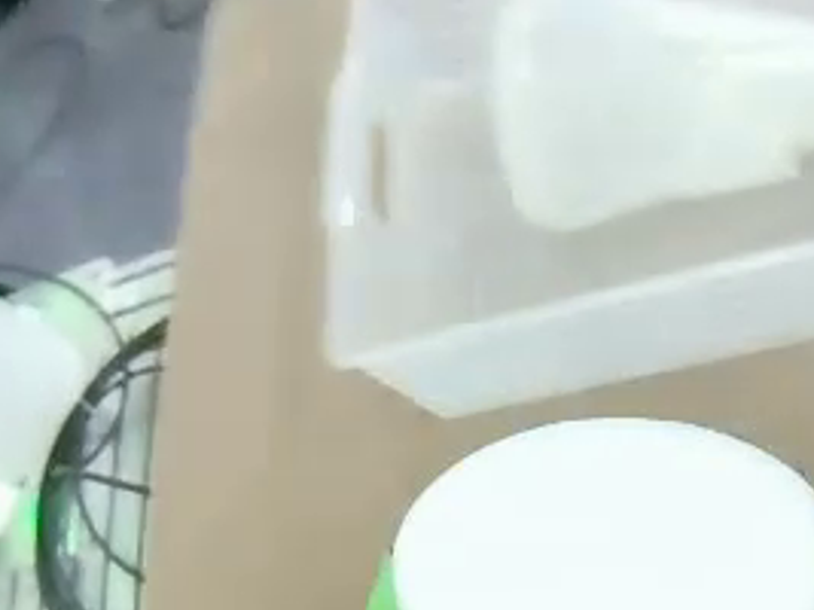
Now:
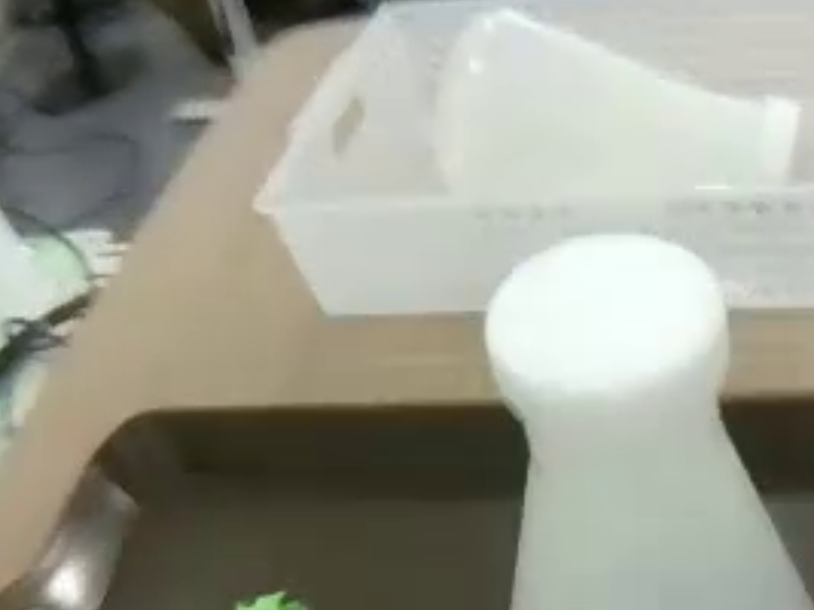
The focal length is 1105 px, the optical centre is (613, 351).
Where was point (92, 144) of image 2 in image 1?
[32, 58]
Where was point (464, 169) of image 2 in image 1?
[555, 209]
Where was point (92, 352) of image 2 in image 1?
[183, 520]
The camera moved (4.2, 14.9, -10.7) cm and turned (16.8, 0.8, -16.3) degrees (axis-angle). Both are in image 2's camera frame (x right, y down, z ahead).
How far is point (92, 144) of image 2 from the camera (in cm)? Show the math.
Same point in image 1: (32, 58)
Lens distortion: too large to triangulate
Depth by eye ≈ 267.6 cm
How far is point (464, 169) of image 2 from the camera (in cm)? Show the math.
Same point in image 1: (555, 209)
Lens distortion: small
With the camera's turn undone = (555, 209) rotated by (-16.8, -0.8, 16.3) degrees = (536, 518)
Parallax in y = 518 - 169 = 349 px
Pixels from centre = 518 - 351 = 167 px
Depth = (focal length × move down - pixels from centre × move ahead) / parallax = (1105 × 14.9 - 167 × (-10.7)) / 349 = (16464.5 - (-1786.9)) / 349 = 18251.4 / 349 = 52.3 cm
